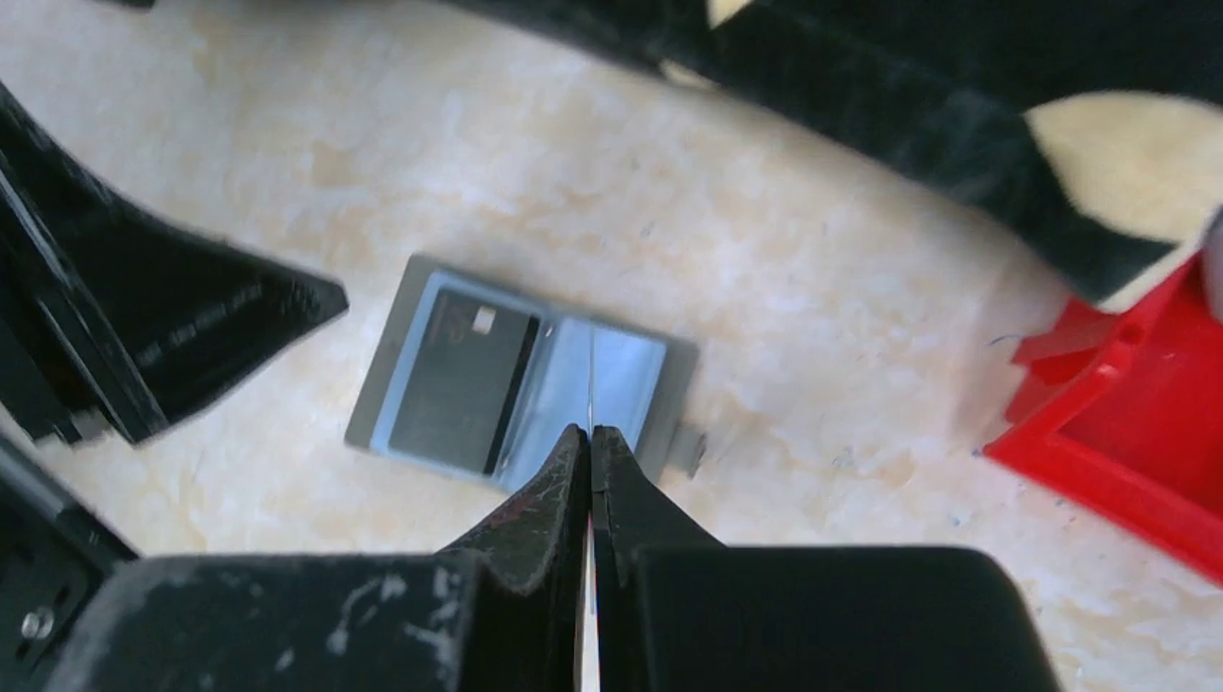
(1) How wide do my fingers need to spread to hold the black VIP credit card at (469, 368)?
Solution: Approximately 53 millimetres
